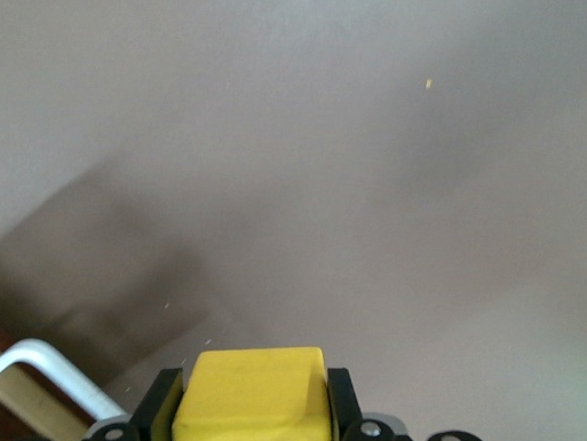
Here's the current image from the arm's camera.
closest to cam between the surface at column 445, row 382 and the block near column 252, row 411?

block near column 252, row 411

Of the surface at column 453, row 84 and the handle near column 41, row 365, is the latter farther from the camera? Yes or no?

No.

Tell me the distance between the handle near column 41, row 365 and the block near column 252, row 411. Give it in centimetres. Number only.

19.9

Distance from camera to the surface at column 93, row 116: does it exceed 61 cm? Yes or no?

No.

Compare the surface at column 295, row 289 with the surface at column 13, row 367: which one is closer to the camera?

surface at column 13, row 367

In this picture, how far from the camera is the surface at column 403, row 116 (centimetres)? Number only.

39.2

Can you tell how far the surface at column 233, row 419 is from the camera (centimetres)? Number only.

12.8

